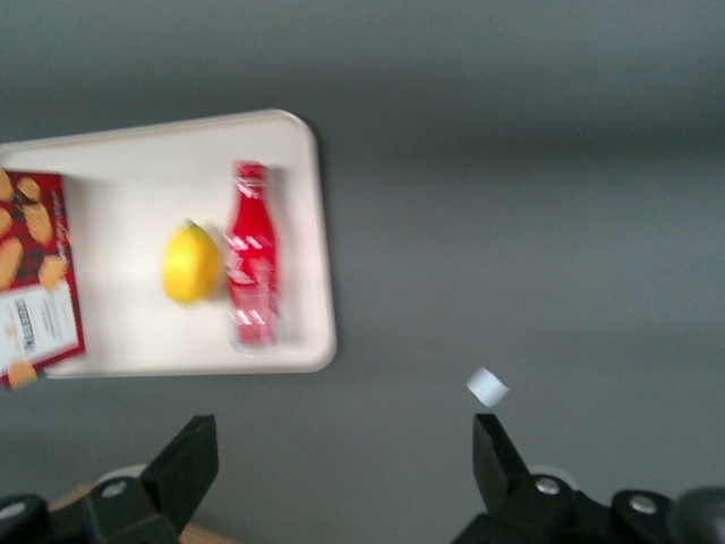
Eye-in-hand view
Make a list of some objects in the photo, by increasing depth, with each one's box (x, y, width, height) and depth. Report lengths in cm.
- red bottle: [225, 161, 54, 188], 42.0 cm
- yellow lemon: [162, 221, 58, 83], 42.9 cm
- red snack box: [0, 169, 85, 219], 44.4 cm
- white tray: [0, 110, 336, 267], 47.1 cm

